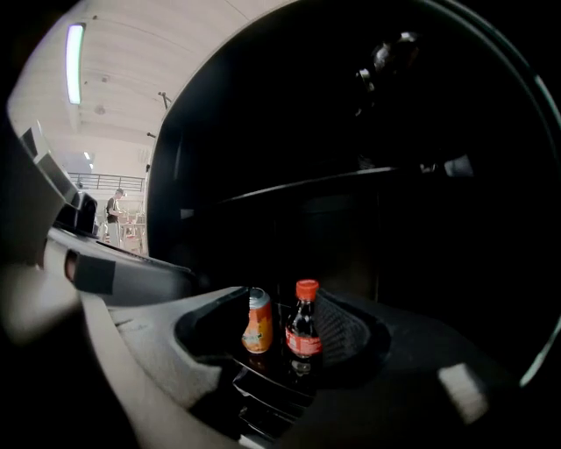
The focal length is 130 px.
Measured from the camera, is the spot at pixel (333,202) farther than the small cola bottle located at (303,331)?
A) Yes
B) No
A
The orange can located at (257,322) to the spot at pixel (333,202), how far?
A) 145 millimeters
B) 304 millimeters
B
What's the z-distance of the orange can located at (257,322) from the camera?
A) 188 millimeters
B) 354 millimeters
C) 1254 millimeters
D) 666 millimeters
A
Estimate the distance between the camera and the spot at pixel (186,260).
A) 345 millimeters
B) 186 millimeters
B
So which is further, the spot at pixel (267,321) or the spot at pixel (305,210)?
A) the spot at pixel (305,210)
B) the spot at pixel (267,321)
A
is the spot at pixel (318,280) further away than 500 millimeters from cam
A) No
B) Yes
A
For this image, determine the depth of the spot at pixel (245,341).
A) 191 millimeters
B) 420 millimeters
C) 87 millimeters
A
